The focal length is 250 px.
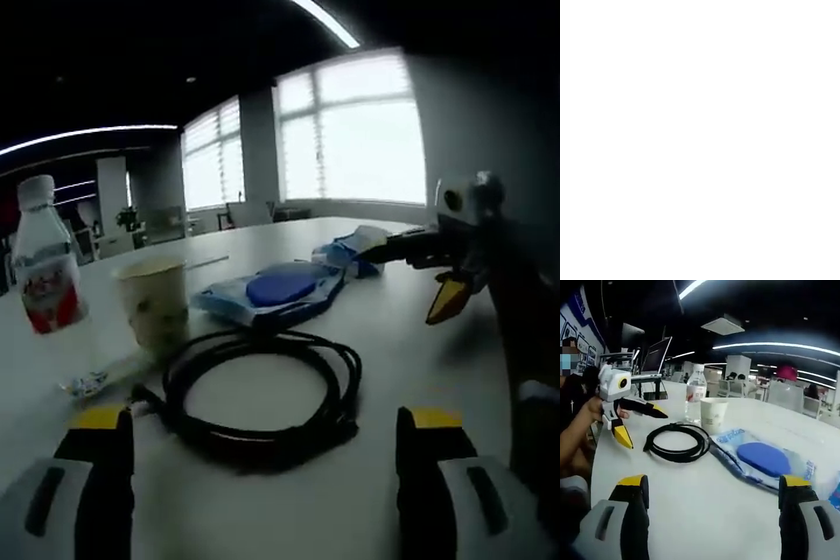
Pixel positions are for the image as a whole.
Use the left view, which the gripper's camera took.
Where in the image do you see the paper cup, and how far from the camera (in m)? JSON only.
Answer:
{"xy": [155, 303], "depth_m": 0.179}

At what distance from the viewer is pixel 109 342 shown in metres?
0.228

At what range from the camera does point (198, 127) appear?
13.271 ft

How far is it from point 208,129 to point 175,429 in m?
4.901

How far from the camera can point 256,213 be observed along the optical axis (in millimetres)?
2105

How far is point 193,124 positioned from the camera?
413.0cm

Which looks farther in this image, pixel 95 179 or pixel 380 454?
pixel 95 179

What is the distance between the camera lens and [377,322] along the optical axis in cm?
25.5

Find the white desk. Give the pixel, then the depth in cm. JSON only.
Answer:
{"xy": [392, 350], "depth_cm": 20.3}

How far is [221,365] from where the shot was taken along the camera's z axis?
0.196m

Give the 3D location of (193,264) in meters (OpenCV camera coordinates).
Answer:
(-0.209, -0.040, 0.570)

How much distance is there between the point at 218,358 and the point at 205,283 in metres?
0.236

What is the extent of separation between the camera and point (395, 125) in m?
1.912

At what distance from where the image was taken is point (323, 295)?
1.026 ft

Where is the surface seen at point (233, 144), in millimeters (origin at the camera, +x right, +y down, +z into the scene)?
(-716, -2182, 3519)

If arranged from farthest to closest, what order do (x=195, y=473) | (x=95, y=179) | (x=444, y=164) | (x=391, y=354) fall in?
(x=95, y=179) > (x=444, y=164) > (x=391, y=354) > (x=195, y=473)

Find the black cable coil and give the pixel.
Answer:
(258, 397)

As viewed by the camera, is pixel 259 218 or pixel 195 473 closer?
pixel 195 473

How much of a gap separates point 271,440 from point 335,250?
0.362 metres

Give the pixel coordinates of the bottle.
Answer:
(46,274)

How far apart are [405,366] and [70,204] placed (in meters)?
6.417
